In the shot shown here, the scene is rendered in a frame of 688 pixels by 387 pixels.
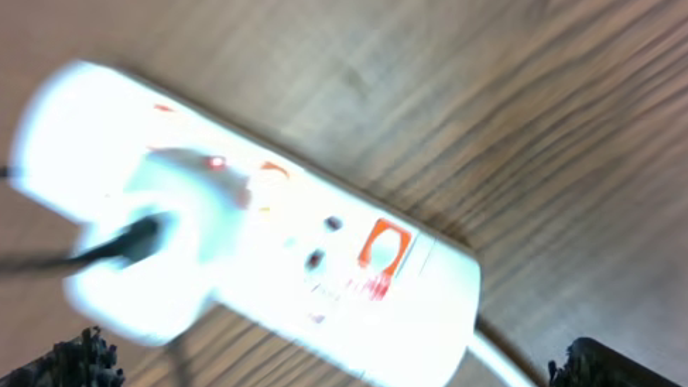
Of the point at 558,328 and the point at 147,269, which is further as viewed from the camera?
the point at 558,328

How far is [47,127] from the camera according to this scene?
197 mm

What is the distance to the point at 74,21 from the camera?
215mm

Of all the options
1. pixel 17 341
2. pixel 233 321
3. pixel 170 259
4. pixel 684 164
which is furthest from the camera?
pixel 17 341

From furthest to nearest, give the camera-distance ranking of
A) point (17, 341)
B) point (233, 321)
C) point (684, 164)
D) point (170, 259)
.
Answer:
point (17, 341) → point (233, 321) → point (684, 164) → point (170, 259)

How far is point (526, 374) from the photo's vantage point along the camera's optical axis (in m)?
0.208

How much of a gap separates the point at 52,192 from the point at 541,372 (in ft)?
0.768

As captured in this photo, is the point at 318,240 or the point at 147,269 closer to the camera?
the point at 147,269

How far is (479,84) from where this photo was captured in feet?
0.623

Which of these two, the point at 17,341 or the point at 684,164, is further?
the point at 17,341

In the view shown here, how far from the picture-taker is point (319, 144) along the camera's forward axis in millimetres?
205

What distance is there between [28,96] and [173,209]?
132 millimetres

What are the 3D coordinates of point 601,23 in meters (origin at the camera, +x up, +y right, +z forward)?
(0.067, 0.101, 0.179)

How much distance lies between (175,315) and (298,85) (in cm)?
10.7

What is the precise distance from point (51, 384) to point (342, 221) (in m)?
0.122

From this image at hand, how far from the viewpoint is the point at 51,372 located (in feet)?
0.243

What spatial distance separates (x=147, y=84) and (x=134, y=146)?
1.11 inches

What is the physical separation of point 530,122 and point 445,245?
0.062 metres

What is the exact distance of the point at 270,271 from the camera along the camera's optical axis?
7.51 inches

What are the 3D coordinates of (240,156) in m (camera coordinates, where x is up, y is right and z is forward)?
(0.015, -0.042, 0.189)

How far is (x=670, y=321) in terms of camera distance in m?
0.194

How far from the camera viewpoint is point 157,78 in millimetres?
212

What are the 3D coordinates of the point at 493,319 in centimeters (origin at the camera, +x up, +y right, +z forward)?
(-5.7, 6.8, 20.6)
